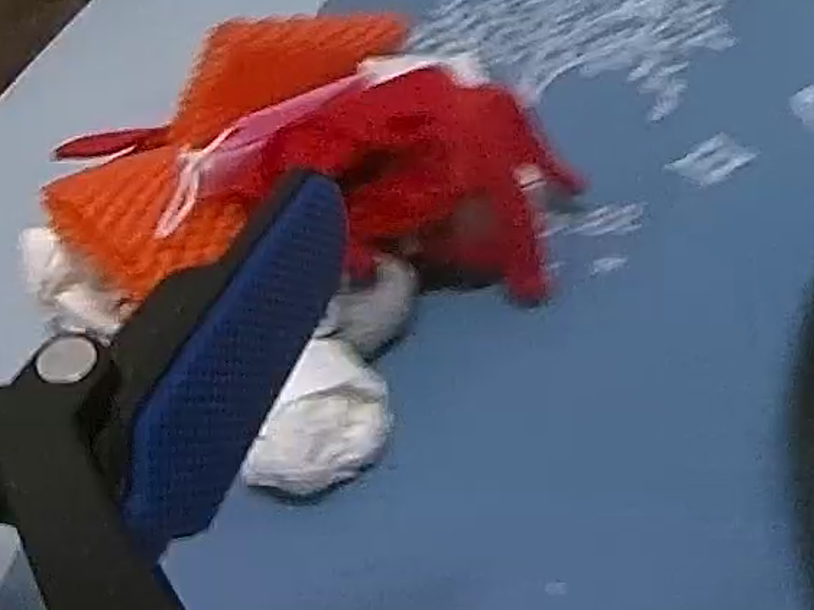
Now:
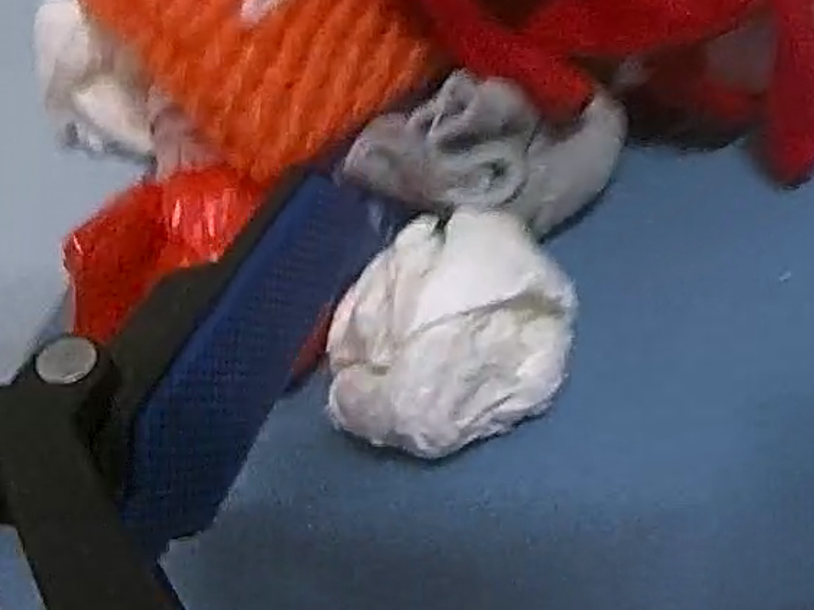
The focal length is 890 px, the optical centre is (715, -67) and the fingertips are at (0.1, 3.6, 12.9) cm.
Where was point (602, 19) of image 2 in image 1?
[380, 214]
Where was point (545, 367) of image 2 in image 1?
[368, 433]
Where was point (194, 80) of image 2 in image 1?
[135, 279]
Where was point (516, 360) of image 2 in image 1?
[346, 427]
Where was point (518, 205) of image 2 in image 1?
[345, 335]
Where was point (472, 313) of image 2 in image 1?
[309, 397]
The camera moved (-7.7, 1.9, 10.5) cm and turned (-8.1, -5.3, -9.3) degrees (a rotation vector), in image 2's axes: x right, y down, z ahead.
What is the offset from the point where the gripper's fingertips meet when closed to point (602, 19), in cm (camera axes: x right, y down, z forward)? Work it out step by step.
Match in image 1: (380, 214)
Lens distortion: too large to triangulate
Depth ~ 20.5 cm
Right of the camera = (x - centre x) * depth / focal length = (602 - 715) * 20.5 / 890 = -2.6 cm
Down from the camera = (y - centre y) * depth / focal length = (19 - (-67)) * 20.5 / 890 = 2.0 cm
From the fingertips = (right, down, depth) - fingertips = (-2.6, 2.0, 20.5) - (0.1, 3.6, 12.9) = (-2.7, -1.6, 7.6) cm
If I closed now, would that point be between the fingertips? no
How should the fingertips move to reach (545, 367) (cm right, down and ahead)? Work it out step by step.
Match in image 1: (368, 433)
Lens distortion: too large to triangulate
Depth ~ 15.9 cm
Right of the camera ~ -3.4 cm
Down from the camera ~ 8.6 cm
From the fingertips = (right, down, depth) - fingertips = (-3.4, 8.6, 15.9) - (0.1, 3.6, 12.9) = (-3.5, 5.0, 3.0) cm
If I closed now, would that point be between the fingertips? no
